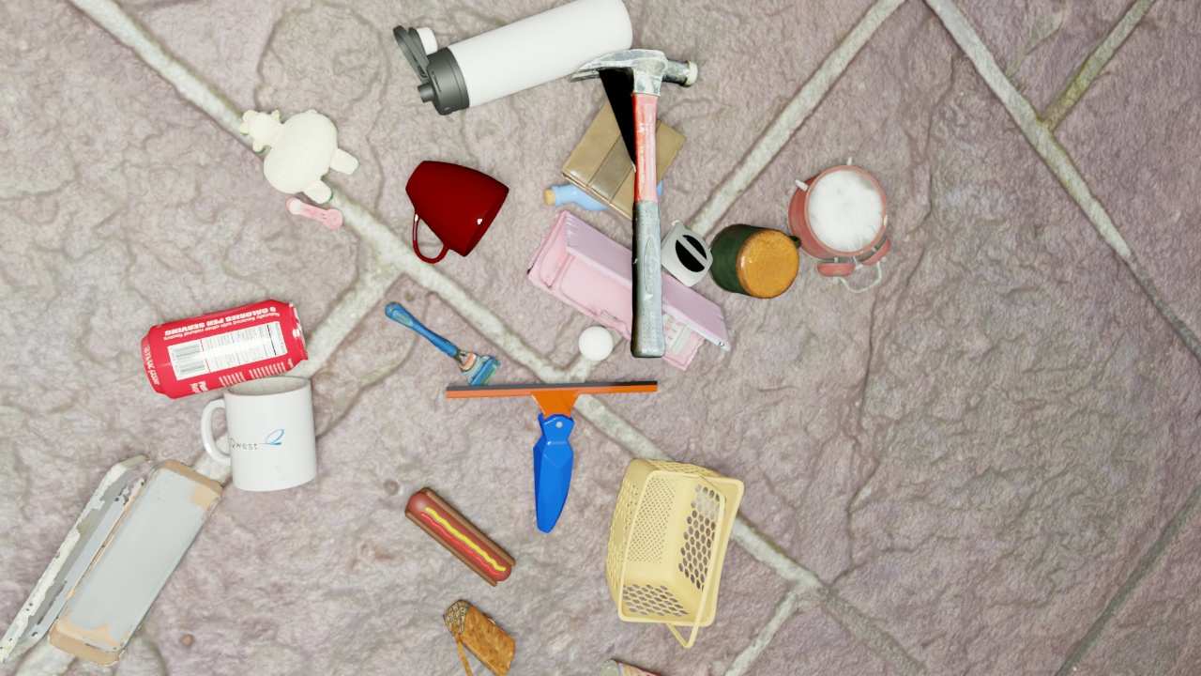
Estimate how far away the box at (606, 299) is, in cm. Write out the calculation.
Edge pixels: (542, 242), (729, 350)
Real span ≈ 24.2 cm
Span in the image = √((729 - 542)² + (350 - 242)²) = 216 px
Focal length ≈ 860 px
Depth = focal length · real span / span in the image = 860 · 24.2 / 216 = 96.4 cm
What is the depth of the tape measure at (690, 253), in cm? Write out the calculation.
Edge pixels: (662, 238), (707, 272)
Real span ≈ 6.6 cm
Span in the image = √((707 - 662)² + (272 - 238)²) = 56 px
Depth = focal length · real span / span in the image = 860 · 6.6 / 56 = 101.4 cm
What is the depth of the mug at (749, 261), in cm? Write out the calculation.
Edge pixels: (712, 261), (799, 261)
Real span ≈ 10.3 cm
Span in the image = 799 - 712 = 87 px
Depth = focal length · real span / span in the image = 860 · 10.3 / 87 = 101.8 cm
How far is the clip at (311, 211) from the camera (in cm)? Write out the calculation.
Edge pixels: (286, 206), (343, 222)
Real span ≈ 6.0 cm
Span in the image = √((343 - 286)² + (222 - 206)²) = 59 px
Depth = focal length · real span / span in the image = 860 · 6.0 / 59 = 87.5 cm
